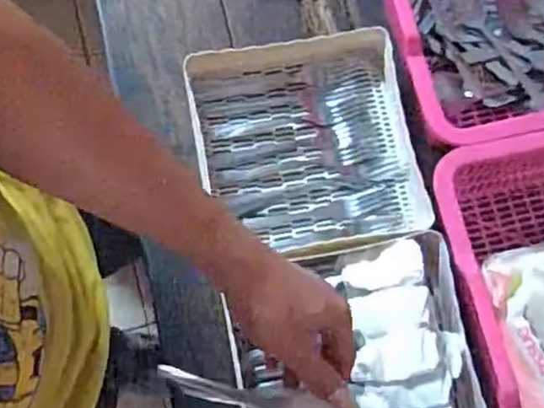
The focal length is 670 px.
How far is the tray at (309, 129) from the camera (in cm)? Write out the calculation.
Edge pixels: (283, 42), (331, 253)
Physical size ≈ 21.8 cm
Size in the image = √((331 - 283)² + (253 - 42)²) = 216 px
Depth = focal length × physical size / size in the image = 670 × 21.8 / 216 = 67.6 cm
